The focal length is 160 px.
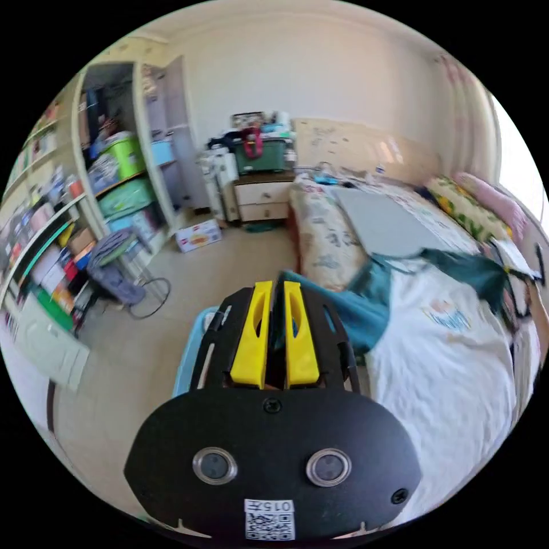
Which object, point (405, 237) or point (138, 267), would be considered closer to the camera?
point (405, 237)

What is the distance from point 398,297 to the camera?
1.051ft

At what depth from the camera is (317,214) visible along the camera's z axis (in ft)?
2.27

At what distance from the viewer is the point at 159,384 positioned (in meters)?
0.60

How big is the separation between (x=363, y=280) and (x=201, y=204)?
2218 mm

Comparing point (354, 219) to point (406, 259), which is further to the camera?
point (354, 219)

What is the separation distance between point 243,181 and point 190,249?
0.79 metres

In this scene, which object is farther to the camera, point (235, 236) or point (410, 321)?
point (235, 236)

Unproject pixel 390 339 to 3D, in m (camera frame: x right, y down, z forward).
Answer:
(0.221, 0.116, 0.252)

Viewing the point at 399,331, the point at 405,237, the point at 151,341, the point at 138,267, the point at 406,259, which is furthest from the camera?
the point at 138,267

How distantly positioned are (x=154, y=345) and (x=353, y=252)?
1122mm

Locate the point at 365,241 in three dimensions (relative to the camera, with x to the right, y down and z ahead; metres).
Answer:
(0.302, -0.131, 0.493)

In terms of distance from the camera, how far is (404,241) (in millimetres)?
497

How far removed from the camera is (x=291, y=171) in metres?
1.36

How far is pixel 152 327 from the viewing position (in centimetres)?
83.5

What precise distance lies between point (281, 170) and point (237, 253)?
2.991 feet

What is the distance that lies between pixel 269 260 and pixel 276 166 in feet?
3.03

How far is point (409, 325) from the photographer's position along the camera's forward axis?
0.27 meters

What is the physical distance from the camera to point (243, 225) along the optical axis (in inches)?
59.14

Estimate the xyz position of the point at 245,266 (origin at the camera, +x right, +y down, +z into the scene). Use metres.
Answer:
(-0.231, -0.101, 1.172)

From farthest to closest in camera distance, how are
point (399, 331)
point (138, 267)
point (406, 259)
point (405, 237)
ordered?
point (138, 267), point (405, 237), point (406, 259), point (399, 331)

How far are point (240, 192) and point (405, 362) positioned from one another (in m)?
1.49

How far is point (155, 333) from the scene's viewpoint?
0.81m
